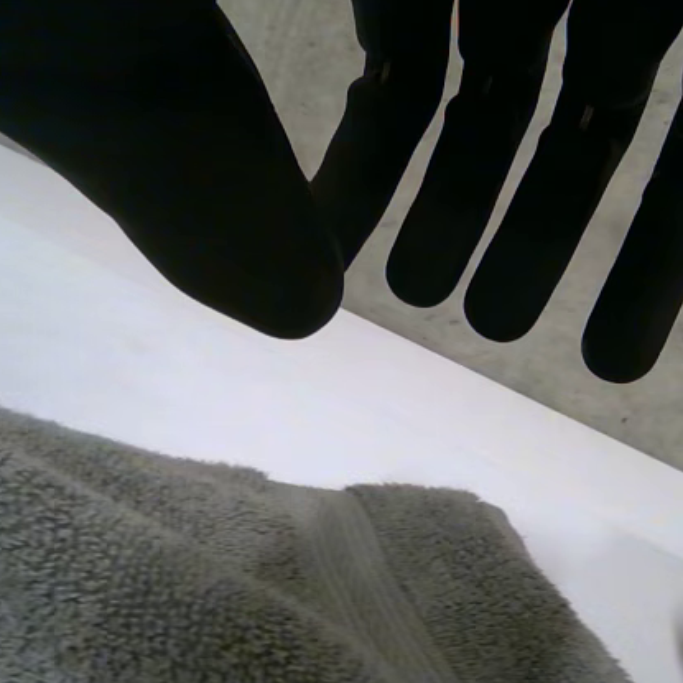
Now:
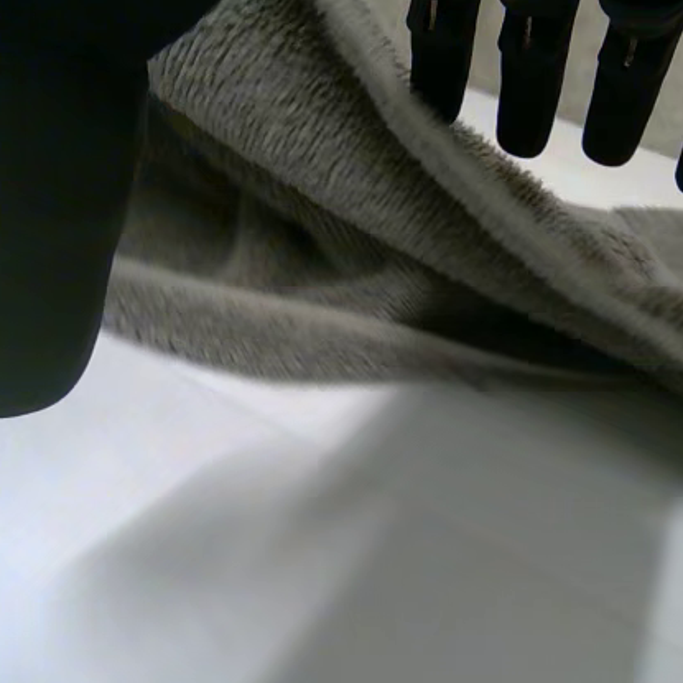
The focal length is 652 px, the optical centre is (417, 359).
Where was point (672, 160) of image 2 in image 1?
[474, 374]
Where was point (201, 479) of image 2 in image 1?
out of view
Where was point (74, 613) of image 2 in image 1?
out of view
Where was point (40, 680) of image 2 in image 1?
out of view
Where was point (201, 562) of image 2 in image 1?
out of view
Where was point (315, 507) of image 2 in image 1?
out of view
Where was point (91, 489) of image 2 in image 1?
out of view
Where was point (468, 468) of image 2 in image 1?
out of view
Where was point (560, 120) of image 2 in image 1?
[362, 319]
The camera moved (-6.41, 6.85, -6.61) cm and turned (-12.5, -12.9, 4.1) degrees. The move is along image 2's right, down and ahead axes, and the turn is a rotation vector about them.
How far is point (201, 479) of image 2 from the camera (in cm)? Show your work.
Match in image 1: out of view, so can't triangulate
Estimated depth ≈ 17.7 cm
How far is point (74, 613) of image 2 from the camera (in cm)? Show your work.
Match in image 1: out of view, so can't triangulate
Estimated depth ≈ 14.4 cm
